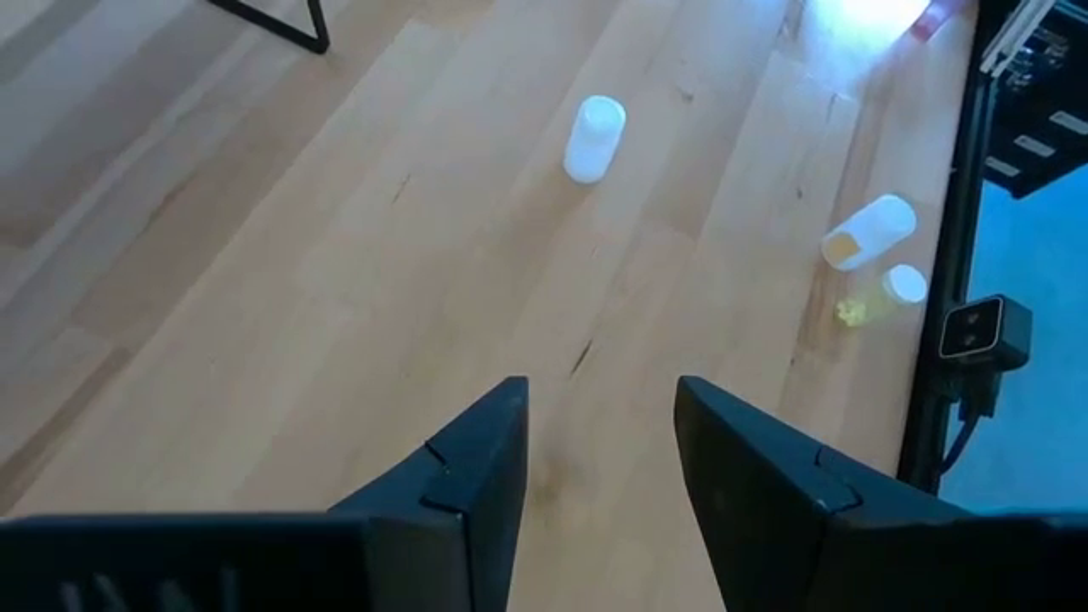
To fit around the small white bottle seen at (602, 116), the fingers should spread 33 mm.
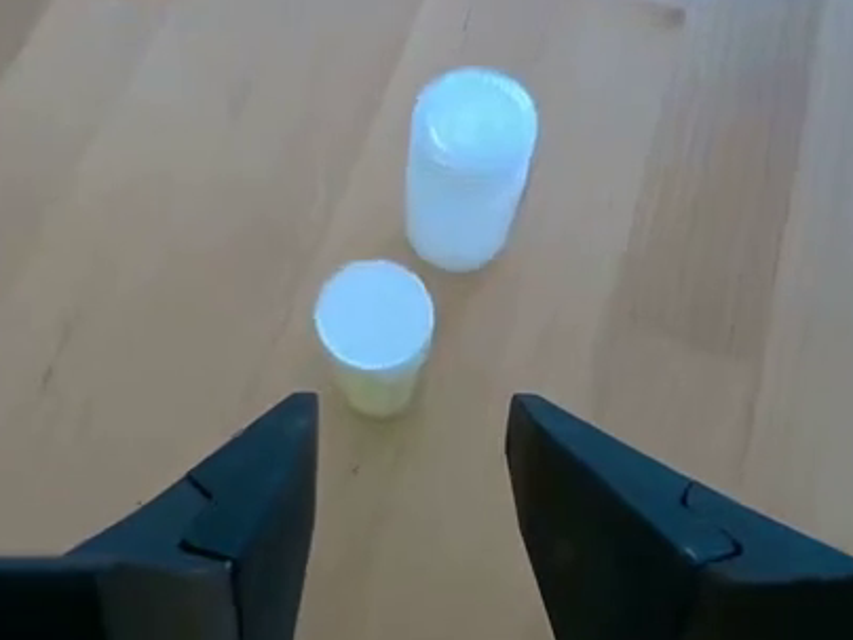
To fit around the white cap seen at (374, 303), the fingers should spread 27 mm.
